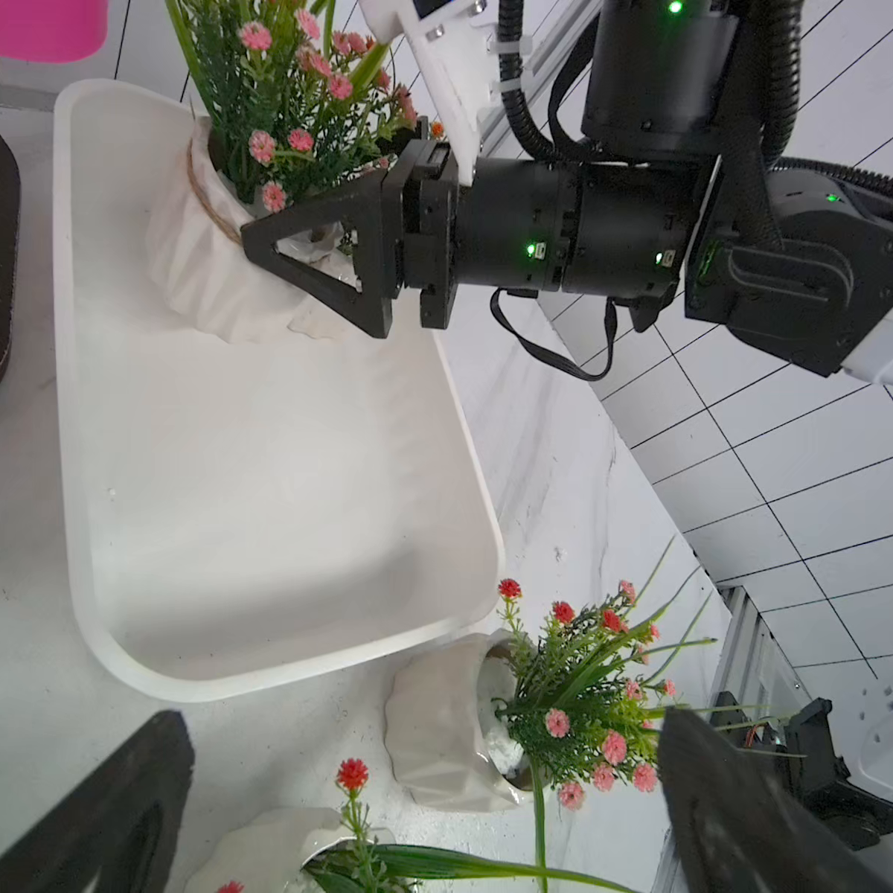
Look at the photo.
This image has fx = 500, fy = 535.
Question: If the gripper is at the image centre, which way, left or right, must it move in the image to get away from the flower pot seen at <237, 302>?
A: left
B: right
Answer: B: right

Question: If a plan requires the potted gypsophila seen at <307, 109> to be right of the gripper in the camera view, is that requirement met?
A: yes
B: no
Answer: B: no

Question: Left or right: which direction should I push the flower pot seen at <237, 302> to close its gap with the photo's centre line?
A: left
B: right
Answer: B: right

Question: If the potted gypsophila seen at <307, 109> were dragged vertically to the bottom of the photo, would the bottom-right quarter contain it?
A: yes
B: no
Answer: B: no

